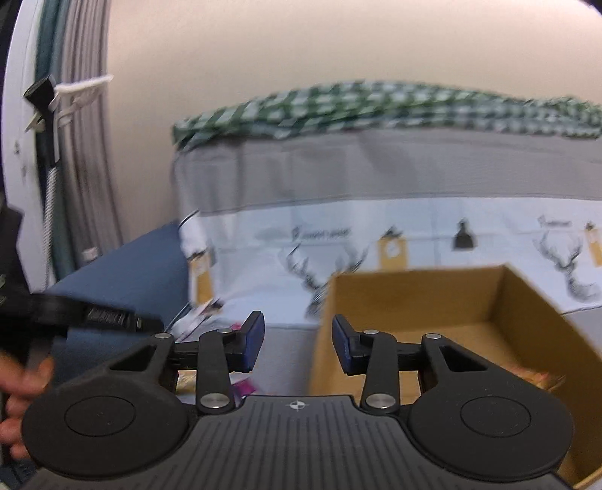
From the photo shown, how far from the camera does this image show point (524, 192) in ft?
1.697

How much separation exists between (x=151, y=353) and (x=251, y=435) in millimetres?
52

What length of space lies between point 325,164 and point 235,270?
1.041 ft

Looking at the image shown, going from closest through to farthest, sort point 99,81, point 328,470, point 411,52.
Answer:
point 328,470 < point 99,81 < point 411,52

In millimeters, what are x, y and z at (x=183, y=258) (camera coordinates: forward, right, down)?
(546, -235, 10)

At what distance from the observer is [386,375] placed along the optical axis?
6.8cm

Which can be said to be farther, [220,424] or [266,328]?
[266,328]

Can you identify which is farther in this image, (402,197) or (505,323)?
(402,197)

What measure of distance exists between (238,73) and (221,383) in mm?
899

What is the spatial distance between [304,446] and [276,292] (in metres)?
0.565

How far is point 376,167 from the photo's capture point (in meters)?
0.586

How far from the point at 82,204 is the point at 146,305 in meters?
0.597

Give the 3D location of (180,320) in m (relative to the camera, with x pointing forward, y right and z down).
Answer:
(0.505, -0.230, 0.131)

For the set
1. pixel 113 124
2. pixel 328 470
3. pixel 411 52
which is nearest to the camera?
pixel 328 470

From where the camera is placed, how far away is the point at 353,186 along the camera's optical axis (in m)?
0.597

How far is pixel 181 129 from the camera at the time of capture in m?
0.586

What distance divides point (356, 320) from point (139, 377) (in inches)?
15.10

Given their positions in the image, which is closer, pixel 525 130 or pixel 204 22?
pixel 525 130

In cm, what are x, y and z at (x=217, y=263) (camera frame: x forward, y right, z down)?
(65.2, -19.1, 2.4)

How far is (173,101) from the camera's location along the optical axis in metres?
0.774

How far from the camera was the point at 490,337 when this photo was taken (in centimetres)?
34.6

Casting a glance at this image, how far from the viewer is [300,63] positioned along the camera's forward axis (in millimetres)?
699

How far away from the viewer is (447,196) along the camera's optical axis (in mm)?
558
